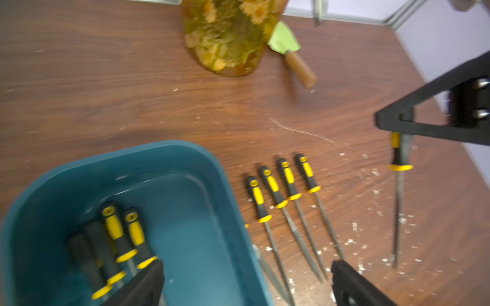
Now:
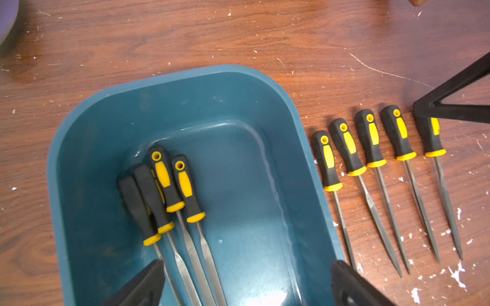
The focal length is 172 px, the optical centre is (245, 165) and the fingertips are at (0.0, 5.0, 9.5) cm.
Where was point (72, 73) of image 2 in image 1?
[20, 140]
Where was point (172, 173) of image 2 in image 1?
[124, 225]
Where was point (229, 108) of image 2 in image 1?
[175, 166]
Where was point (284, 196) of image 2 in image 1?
[226, 233]
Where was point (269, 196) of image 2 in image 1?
[213, 234]
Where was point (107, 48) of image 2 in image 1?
[60, 117]
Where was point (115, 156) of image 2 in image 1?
[66, 216]
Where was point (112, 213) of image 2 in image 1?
[60, 272]
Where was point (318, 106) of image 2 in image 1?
[249, 157]
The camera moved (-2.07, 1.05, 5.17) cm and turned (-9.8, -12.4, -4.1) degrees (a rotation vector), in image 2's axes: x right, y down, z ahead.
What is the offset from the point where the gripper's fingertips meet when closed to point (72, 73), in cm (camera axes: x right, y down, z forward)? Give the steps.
Same point in image 1: (20, 140)
Lens distortion: small, but non-square pixels can throw off triangulation
Estimated depth: about 17.9 cm
Right of the camera: about -18.0 cm
Down from the camera: about -9.0 cm
Offset = (right, down, depth) - fingertips = (-18.0, -9.0, 17.9) - (0.0, 5.0, 9.5) = (-18.0, -14.0, 8.4) cm
Would closing now pinch that exact spot? no
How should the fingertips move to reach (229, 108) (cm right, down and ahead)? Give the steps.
Same point in image 1: (175, 166)
Lens distortion: small, but non-square pixels can throw off triangulation
Estimated depth: about 17.4 cm
Right of the camera: about -1.6 cm
Down from the camera: about -5.4 cm
Offset = (right, down, depth) - fingertips = (-1.6, -5.4, 17.4) - (0.0, 5.0, 9.5) = (-1.6, -10.4, 7.9) cm
Would closing now pinch that exact spot? no
